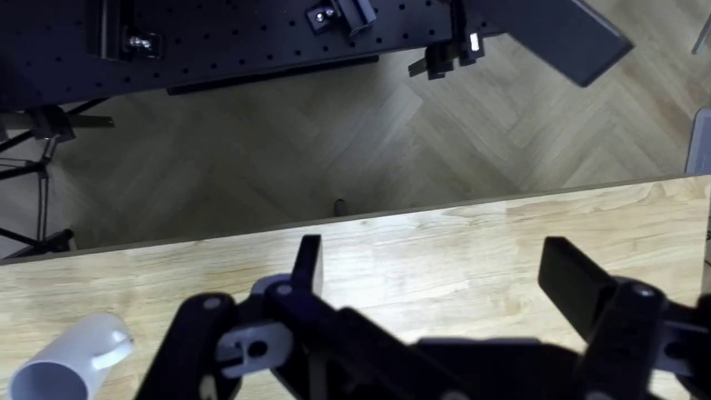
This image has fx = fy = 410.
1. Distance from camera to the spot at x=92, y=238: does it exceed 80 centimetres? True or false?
true
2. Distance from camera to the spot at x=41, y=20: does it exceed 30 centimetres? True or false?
true
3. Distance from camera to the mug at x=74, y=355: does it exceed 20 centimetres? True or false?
true
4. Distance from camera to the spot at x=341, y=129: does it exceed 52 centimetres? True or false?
true
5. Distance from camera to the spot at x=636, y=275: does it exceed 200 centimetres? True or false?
false
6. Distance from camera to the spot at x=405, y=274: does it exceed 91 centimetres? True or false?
false
